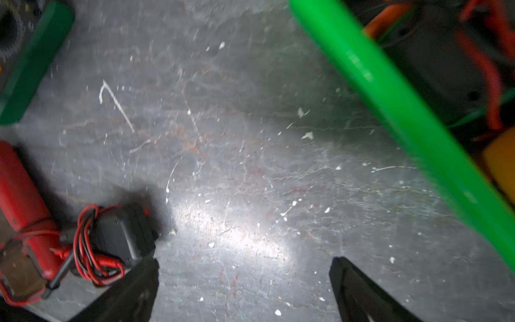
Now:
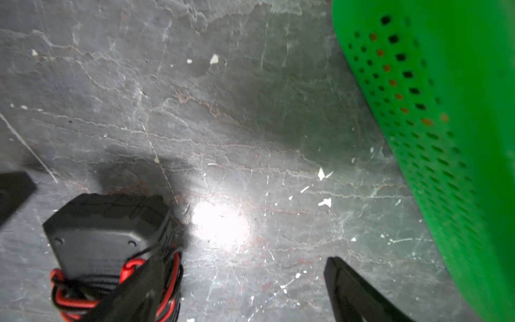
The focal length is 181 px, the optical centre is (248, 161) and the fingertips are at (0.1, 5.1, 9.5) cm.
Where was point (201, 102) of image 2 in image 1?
[215, 72]
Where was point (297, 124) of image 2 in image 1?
[277, 78]
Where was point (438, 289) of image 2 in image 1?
[441, 223]
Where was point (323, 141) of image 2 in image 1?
[298, 87]
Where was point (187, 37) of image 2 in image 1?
[206, 36]
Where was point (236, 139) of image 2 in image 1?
[238, 93]
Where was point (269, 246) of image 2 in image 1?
[267, 175]
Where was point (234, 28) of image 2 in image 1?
[232, 26]
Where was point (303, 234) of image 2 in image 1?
[294, 164]
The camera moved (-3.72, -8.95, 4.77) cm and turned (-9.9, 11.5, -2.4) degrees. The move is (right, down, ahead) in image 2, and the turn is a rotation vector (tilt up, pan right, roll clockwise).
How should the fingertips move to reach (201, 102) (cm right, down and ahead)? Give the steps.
In image 1: (215, 72)
Lens distortion: small, but non-square pixels can throw off triangulation
Depth by eye: about 12.2 cm
Right of the camera: about -3.2 cm
Down from the camera: about -3.7 cm
From the fingertips = (right, down, depth) - fingertips = (-3.2, -3.7, 12.2) - (0.1, 5.1, 9.5) = (-3.3, -8.8, 2.7) cm
Between the fingers? no
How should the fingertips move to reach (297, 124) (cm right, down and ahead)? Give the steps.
In image 1: (277, 78)
Lens distortion: small
Without the rotation = (277, 78) rotated by (9.9, -11.5, 2.4) degrees = (246, 39)
Shift in y = 39 - 124 = -85 px
Pixels from centre = 39 - 161 = -122 px
Depth = (focal length * move down - pixels from centre * move ahead) / shift = (181 * (-8.95) - (-122) * 4.77) / (-85) = (-1619.95 - (-581.94)) / (-85) = -1038.01 / (-85) = 12.2 cm
Right of the camera: about 3.3 cm
Down from the camera: about -2.3 cm
From the fingertips = (right, down, depth) - fingertips = (3.3, -2.3, 12.2) - (0.1, 5.1, 9.5) = (3.2, -7.4, 2.7) cm
Between the fingers? no
